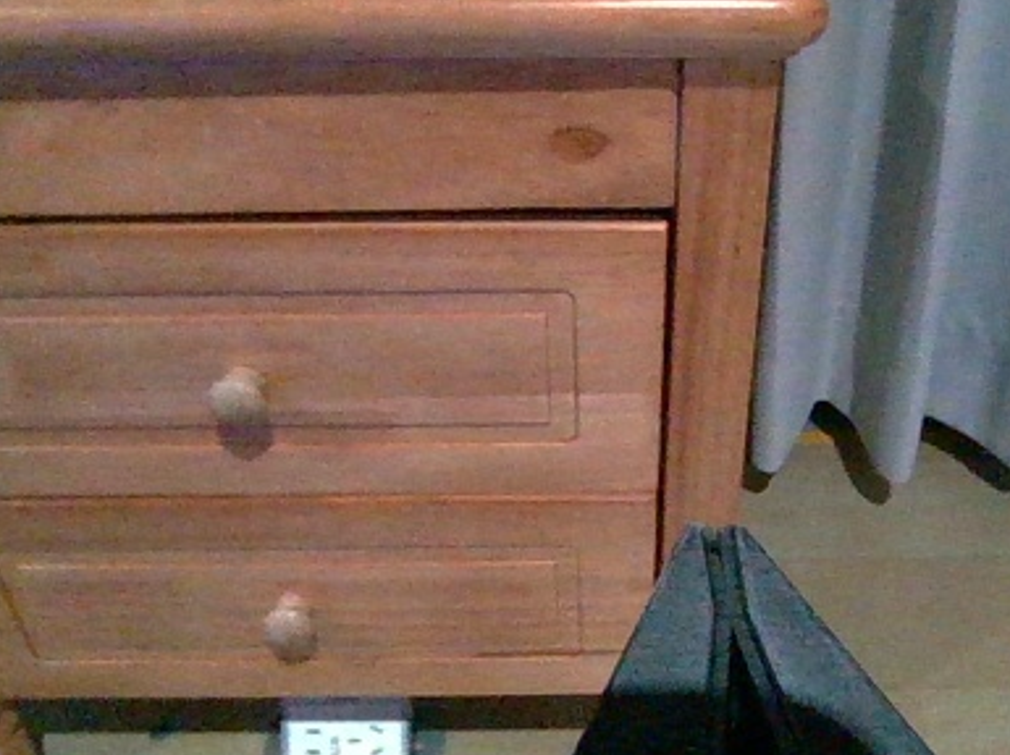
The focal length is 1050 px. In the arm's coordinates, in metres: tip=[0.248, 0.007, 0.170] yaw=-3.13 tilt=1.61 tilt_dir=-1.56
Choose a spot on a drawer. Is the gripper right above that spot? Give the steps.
Drawer: at (439, 357)
Where the gripper would land: below the image
Offset right in the image ≈ -0.096 m
Offset up in the image ≈ 0.335 m
Image right, in the arm's axes = (cos(yaw), sin(yaw)) = (cos(-3.13), sin(-3.13)) = (-1.000, -0.012)
Image up, in the arm's axes = (-sin(yaw), cos(yaw)) = (0.012, -1.000)
Move = offset right × image right + offset up × image up = -0.096 × (-1.000, -0.012) + 0.335 × (0.012, -1.000) = (0.100, -0.334) m
Goal = tip + move = (0.248, 0.007) + (0.100, -0.334) = (0.348, -0.327) m
Distance to move = √(0.100² + (-0.334)²) = 0.349 m
Lined up (within 0.02 m)? 0.349 ≥ 0.02, so no
